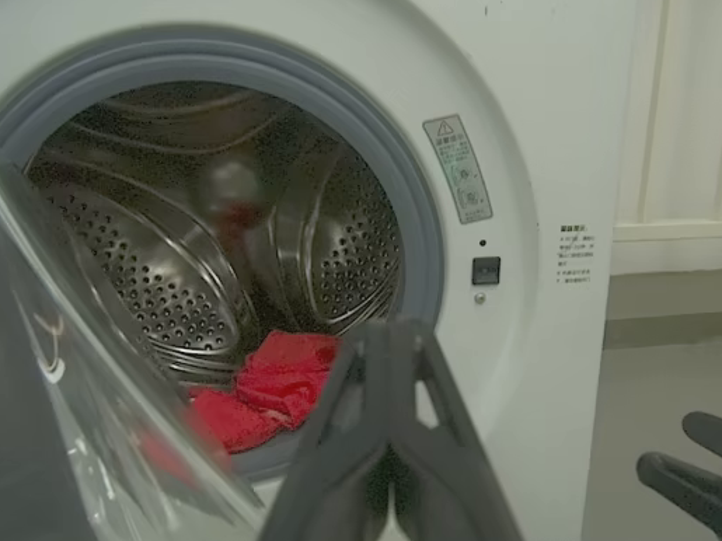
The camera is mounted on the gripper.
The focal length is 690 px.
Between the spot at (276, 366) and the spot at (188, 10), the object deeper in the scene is the spot at (276, 366).
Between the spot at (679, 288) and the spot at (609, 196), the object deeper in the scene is the spot at (679, 288).
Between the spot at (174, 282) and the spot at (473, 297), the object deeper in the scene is the spot at (174, 282).
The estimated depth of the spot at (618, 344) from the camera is 140.3 centimeters.
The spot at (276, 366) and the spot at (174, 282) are 32.4 centimeters apart.
